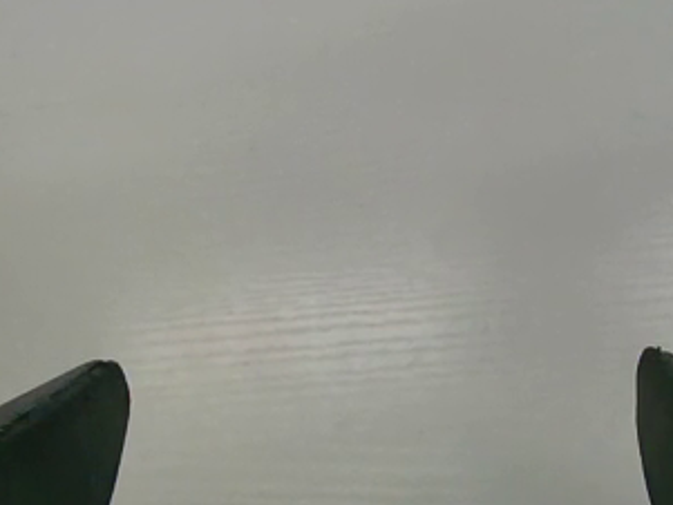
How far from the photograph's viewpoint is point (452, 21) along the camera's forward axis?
0.327 metres

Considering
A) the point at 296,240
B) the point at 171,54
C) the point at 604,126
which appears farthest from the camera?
the point at 171,54

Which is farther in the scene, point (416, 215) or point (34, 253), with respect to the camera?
point (34, 253)

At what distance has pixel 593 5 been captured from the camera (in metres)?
0.311

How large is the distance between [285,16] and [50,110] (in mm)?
106

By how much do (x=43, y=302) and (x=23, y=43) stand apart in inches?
4.41

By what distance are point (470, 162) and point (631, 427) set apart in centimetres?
10.7

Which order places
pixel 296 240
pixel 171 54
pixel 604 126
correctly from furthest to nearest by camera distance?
pixel 171 54 → pixel 296 240 → pixel 604 126

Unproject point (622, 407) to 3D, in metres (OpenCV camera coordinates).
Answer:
(0.095, 0.051, 0.284)

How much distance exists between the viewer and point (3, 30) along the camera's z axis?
38.9 cm

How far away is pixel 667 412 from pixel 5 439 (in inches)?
3.58

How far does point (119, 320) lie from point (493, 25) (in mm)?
180

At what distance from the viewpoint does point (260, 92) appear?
34.6cm

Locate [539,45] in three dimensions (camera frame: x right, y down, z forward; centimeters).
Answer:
(7.3, -7.4, 31.4)

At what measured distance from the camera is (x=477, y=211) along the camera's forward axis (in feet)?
1.020

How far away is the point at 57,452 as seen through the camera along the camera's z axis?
12.2cm

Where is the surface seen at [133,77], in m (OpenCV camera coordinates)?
(-0.081, -0.071, 0.364)

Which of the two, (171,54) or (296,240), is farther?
(171,54)

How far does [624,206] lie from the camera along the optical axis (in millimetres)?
296

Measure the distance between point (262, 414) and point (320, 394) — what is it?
0.91 inches

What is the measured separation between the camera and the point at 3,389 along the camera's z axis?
35.7cm

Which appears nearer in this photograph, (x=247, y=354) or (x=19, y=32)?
(x=247, y=354)

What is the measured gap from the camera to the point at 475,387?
301 mm
